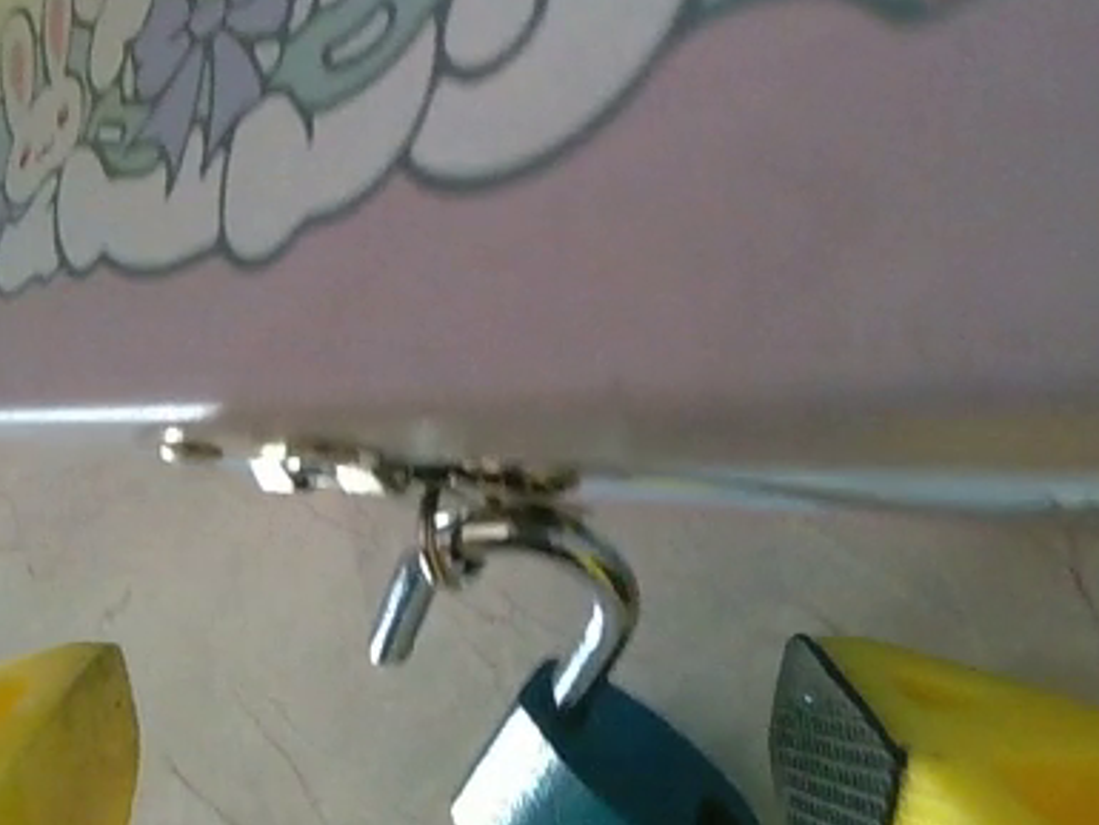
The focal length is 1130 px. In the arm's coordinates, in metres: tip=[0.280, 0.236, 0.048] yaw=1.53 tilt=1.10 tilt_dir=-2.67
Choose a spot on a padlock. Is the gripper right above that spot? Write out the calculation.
Padlock: at (609, 820)
Spot straight below the gripper: (580, 706)
Error right in the picture ≈ 0.002 m
Error up in the picture ≈ -0.010 m
Picture right, in the arm's axes = (cos(yaw), sin(yaw)) = (cos(1.53), sin(1.53)) = (0.041, 0.999)
Picture up, in the arm's axes = (-sin(yaw), cos(yaw)) = (-0.999, 0.041)
Move = error right × picture right + error up × picture up = 0.002 × (0.041, 0.999) + (-0.010) × (-0.999, 0.041) = (0.010, 0.002) m
New position = tip + move = (0.280, 0.236) + (0.010, 0.002) = (0.290, 0.238) m
Length of the move = √(0.010² + 0.002²) = 0.010 m
Lined up (within 0.02 m)? 0.010 < 0.02, so yes
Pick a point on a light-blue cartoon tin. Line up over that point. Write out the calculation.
Light-blue cartoon tin: at (823, 129)
Spot straight below the gripper: (580, 706)
Error right in the picture ≈ 0.053 m
Error up in the picture ≈ 0.015 m
Picture right, in the arm's axes = (cos(yaw), sin(yaw)) = (cos(1.53), sin(1.53)) = (0.041, 0.999)
Picture up, in the arm's axes = (-sin(yaw), cos(yaw)) = (-0.999, 0.041)
Move = error right × picture right + error up × picture up = 0.053 × (0.041, 0.999) + 0.015 × (-0.999, 0.041) = (-0.013, 0.054) m
New position = tip + move = (0.280, 0.236) + (-0.013, 0.054) = (0.267, 0.290) m
Length of the move = √((-0.013)² + 0.054²) = 0.056 m
Lined up before the move (within 0.02 m)? 0.056 ≥ 0.02, so no
